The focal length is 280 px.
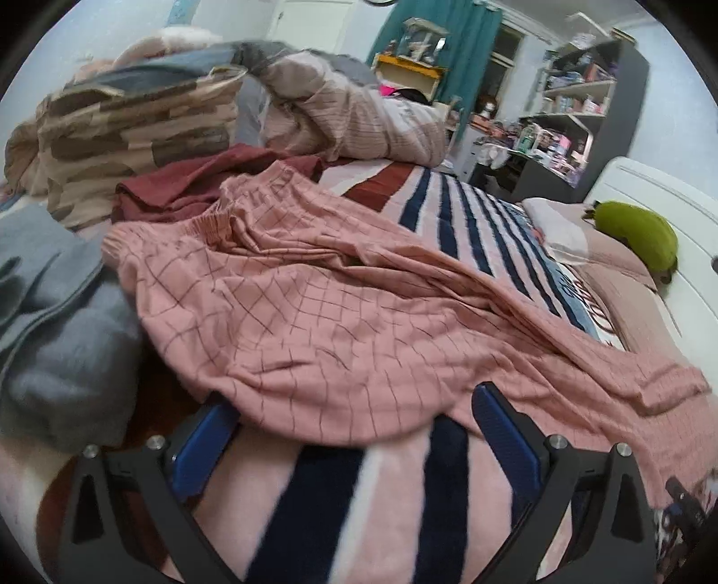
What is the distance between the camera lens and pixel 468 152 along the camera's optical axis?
92.91 inches

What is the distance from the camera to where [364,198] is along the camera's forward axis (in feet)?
1.51

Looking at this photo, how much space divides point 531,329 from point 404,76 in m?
2.81

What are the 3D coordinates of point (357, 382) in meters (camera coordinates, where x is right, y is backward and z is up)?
(0.000, -0.149, -0.044)

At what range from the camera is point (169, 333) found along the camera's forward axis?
0.09 m

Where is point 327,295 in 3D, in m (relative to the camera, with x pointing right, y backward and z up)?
(-0.023, -0.214, 0.006)

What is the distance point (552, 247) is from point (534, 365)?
0.61 metres

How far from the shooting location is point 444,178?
987mm

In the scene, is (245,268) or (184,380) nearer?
(184,380)

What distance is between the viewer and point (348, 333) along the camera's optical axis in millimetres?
189

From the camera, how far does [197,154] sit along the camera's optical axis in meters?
0.27

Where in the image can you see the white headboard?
(663, 210)

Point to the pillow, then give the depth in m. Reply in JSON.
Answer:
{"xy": [557, 229], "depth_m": 0.670}

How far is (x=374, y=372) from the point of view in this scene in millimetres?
162

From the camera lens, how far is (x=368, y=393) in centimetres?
14.7

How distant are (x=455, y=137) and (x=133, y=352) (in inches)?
114.32

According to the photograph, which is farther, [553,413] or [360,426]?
[553,413]

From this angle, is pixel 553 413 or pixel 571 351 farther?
pixel 571 351

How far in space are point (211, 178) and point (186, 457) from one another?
0.924 ft
